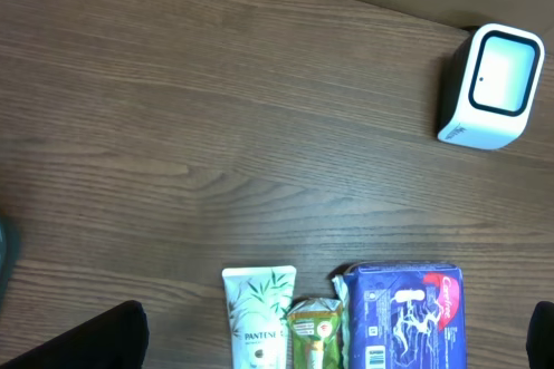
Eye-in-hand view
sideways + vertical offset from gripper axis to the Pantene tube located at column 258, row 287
It's 7.6 centimetres left and 18.1 centimetres down in the gripper's frame.
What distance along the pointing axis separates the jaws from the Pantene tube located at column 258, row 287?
About 22.6 centimetres, forward only.
